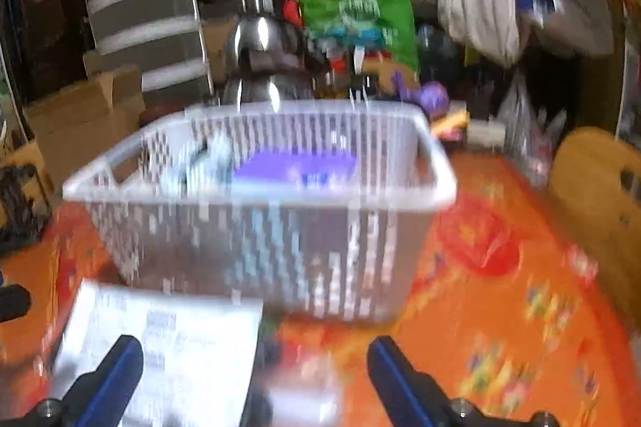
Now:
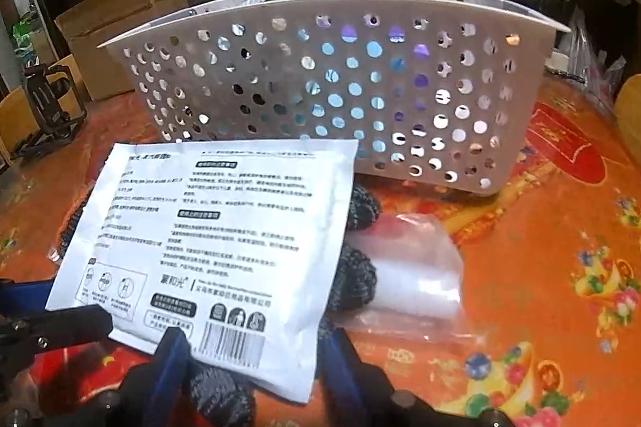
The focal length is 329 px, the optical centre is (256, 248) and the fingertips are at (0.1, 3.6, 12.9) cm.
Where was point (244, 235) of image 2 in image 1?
[182, 379]
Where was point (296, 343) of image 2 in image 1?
out of view
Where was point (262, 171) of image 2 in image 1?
[194, 327]
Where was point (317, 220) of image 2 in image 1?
[232, 370]
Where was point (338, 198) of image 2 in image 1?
[248, 353]
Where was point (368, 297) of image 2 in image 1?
[267, 422]
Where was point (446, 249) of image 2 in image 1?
[335, 377]
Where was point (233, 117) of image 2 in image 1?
[175, 265]
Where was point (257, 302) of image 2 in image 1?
[191, 426]
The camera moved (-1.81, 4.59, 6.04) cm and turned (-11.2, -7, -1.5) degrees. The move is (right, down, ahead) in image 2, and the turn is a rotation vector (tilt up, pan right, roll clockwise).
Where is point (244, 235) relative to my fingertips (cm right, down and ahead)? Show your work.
Same point in image 1: (182, 379)
Lens distortion: too large to triangulate
Depth ≈ 13.9 cm
Right of the camera = (x − centre x) × depth ÷ focal length = (244 − 256) × 13.9 ÷ 329 = -0.5 cm
Down from the camera = (y − centre y) × depth ÷ focal length = (235 − 248) × 13.9 ÷ 329 = -0.5 cm
Offset = (right, down, depth) − fingertips = (-0.5, -0.5, 13.9) − (0.1, 3.6, 12.9) = (-0.6, -4.1, 1.0) cm
If I closed now, would that point be between the fingertips? no
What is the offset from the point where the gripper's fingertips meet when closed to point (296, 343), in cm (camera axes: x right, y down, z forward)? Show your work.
Same point in image 1: out of view, so can't triangulate
Depth ≈ 12.0 cm
Right of the camera = (x − centre x) × depth ÷ focal length = (296 − 256) × 12.0 ÷ 329 = 1.5 cm
Down from the camera = (y − centre y) × depth ÷ focal length = (343 − 248) × 12.0 ÷ 329 = 3.5 cm
Offset = (right, down, depth) − fingertips = (1.5, 3.5, 12.0) − (0.1, 3.6, 12.9) = (1.4, -0.1, -0.9) cm
If I closed now, would that point be between the fingertips? yes
